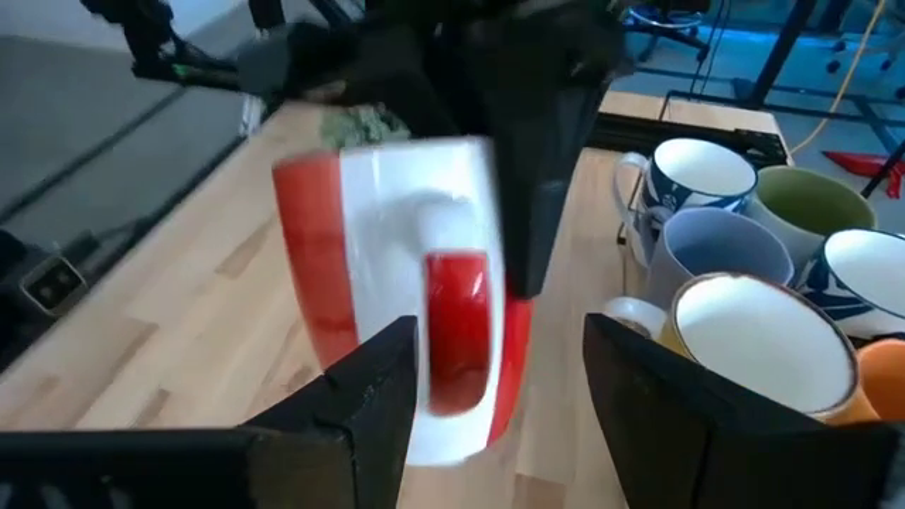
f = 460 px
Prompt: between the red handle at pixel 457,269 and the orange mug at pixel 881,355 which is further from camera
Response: The orange mug

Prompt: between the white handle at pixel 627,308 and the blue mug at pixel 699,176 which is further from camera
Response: The blue mug

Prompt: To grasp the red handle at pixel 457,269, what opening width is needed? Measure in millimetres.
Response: 14 mm

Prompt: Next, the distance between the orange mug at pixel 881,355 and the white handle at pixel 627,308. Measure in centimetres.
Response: 15.8 cm

